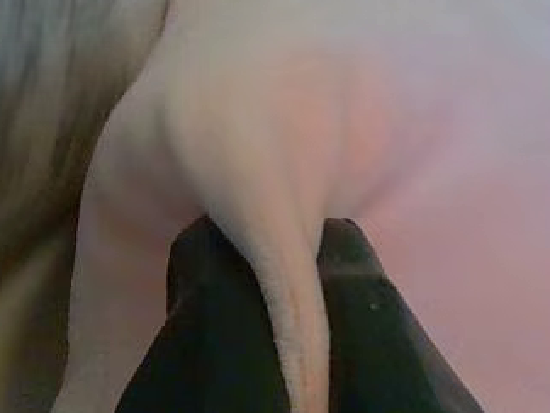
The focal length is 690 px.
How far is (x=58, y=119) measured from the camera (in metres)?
0.195

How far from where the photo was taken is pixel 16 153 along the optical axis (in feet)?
0.585

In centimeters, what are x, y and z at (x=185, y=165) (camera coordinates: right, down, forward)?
(-1.1, -0.5, 8.8)

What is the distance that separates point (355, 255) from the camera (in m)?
0.077

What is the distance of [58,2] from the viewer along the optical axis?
177 millimetres

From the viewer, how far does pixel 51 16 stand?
0.573 ft

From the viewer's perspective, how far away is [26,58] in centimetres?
16.8

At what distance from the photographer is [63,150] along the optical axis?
205mm

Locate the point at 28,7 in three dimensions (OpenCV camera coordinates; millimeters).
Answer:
(-59, -48, 162)

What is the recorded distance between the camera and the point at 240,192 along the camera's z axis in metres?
0.077

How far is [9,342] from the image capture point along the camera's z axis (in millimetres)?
209
